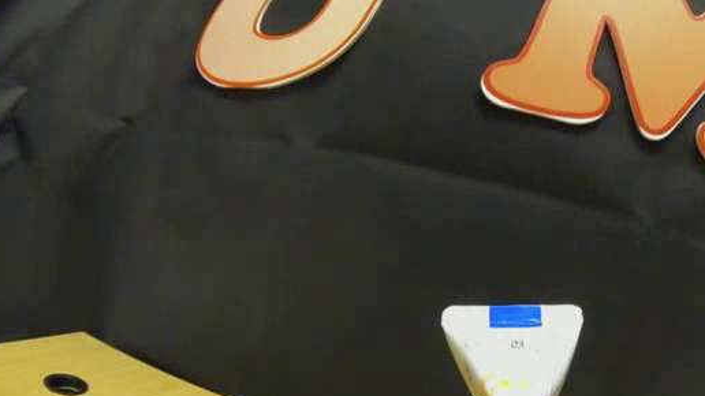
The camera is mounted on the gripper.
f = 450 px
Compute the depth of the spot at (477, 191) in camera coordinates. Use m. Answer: ~0.416 metres
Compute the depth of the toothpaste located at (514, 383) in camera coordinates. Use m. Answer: ~0.124 metres
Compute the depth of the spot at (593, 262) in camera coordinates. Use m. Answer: ~0.372 metres
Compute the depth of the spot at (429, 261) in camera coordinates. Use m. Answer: ~0.423 metres
